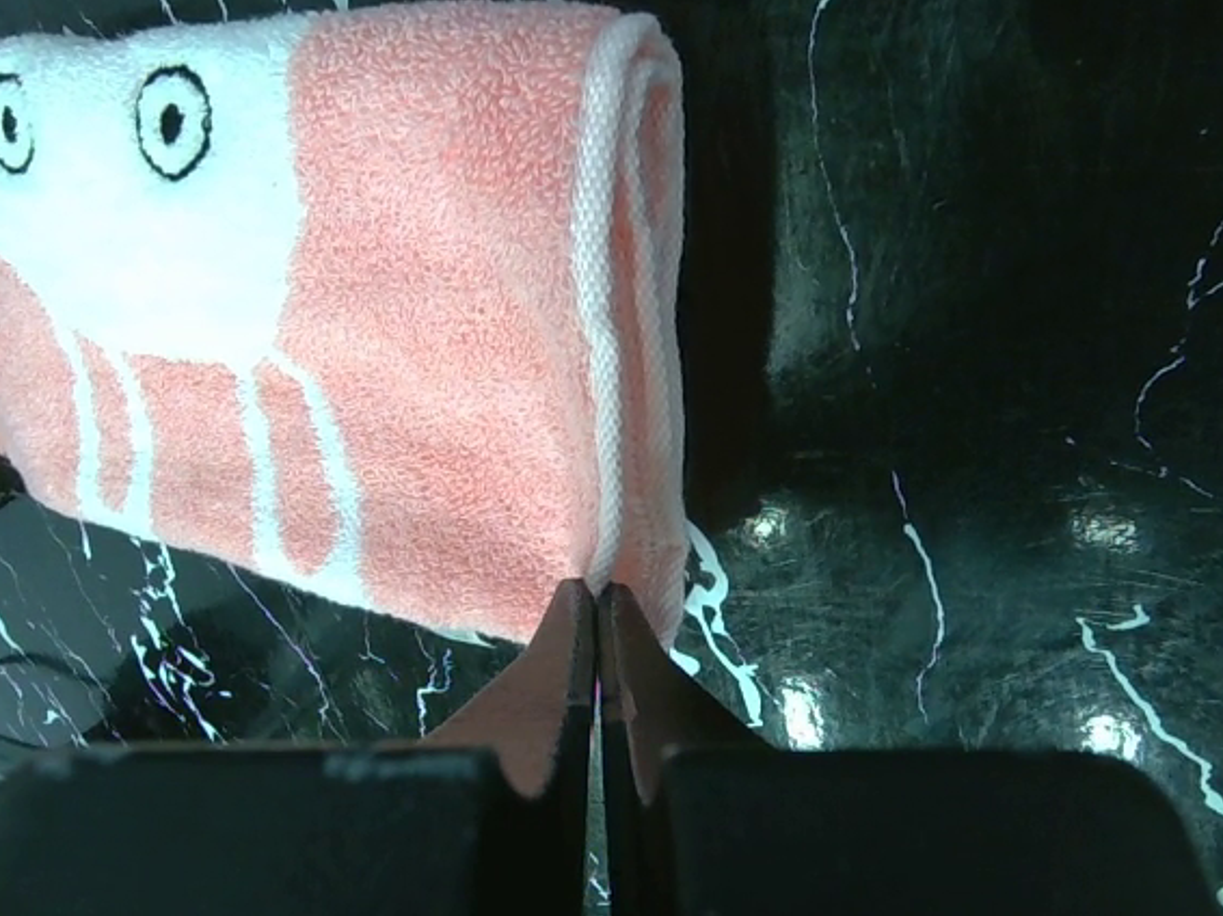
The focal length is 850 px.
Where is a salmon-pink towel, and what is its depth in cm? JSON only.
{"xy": [299, 299], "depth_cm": 15.6}
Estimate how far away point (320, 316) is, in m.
0.156
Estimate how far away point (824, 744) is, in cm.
17.9
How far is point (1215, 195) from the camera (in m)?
0.106
